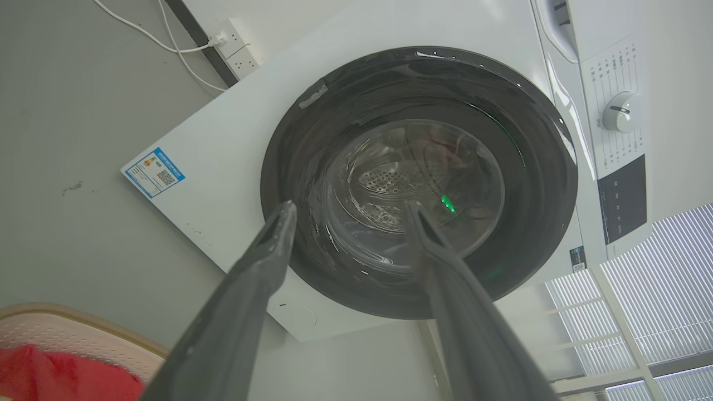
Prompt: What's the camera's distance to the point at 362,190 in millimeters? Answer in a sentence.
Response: It's 530 mm away.

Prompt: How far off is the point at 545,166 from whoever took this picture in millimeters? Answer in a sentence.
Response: Its depth is about 380 mm.

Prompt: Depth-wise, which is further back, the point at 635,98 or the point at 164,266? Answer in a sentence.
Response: The point at 164,266 lies farther out.

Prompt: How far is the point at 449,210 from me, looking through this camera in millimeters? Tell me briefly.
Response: 518 mm or so.

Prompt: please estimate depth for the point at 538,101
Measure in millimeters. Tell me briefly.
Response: 344 mm.

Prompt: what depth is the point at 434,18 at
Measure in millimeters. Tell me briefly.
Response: Estimated at 327 mm.

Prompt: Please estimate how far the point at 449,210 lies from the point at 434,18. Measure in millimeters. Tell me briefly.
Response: Best guess: 322 mm.

